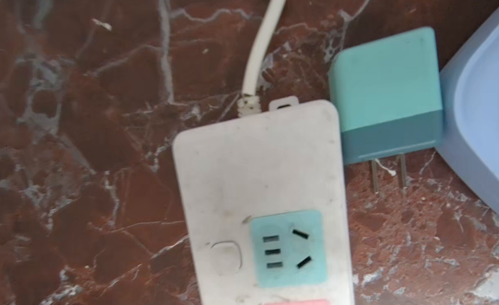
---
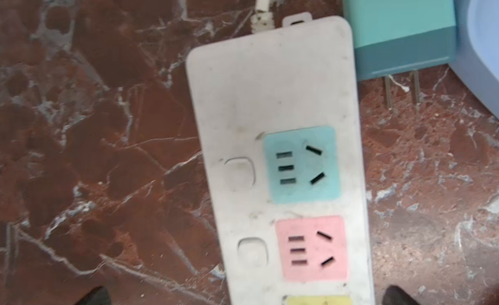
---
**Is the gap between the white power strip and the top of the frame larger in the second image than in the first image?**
No

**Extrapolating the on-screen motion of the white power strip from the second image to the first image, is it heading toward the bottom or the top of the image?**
The bottom

